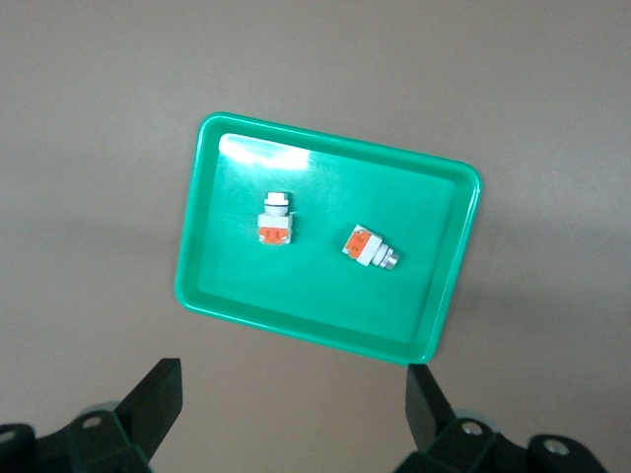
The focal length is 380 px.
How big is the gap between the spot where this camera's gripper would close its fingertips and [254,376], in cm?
38.7

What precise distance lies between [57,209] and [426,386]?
21.84 inches

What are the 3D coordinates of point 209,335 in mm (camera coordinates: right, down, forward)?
(-148, 129, 519)

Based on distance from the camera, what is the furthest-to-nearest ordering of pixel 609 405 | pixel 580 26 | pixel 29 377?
pixel 29 377 → pixel 609 405 → pixel 580 26

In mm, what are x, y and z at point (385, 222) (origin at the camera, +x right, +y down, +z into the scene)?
(83, -23, 470)

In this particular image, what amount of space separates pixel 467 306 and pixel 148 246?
1.382 ft

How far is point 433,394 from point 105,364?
557 millimetres

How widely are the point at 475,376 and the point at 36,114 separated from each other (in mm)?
663

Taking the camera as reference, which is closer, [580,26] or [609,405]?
[580,26]

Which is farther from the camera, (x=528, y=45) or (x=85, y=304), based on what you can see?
(x=85, y=304)

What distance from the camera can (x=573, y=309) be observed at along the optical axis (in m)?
0.46

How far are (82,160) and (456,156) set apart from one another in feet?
1.56

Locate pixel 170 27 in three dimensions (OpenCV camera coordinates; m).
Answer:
(-0.180, -0.259, 0.459)

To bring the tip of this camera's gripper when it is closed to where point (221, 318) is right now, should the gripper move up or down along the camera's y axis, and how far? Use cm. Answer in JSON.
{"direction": "down", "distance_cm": 3.8}

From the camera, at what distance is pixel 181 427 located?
54.8 centimetres

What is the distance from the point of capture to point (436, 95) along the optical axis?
1.443ft

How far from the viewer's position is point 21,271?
53.4cm

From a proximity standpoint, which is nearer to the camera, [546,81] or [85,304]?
[546,81]

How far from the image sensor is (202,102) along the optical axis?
18.49 inches

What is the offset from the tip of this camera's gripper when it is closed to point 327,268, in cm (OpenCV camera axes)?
(2.2, -2.7, 32.4)

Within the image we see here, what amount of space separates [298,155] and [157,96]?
7.57 inches

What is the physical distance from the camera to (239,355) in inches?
20.45

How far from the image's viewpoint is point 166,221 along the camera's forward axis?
19.67 inches

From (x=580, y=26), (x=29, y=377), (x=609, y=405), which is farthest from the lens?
(x=29, y=377)

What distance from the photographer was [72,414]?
1.850ft

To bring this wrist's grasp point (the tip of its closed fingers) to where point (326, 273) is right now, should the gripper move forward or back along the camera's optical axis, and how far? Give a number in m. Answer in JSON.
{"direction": "forward", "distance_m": 0.325}

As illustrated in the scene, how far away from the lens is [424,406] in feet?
0.41
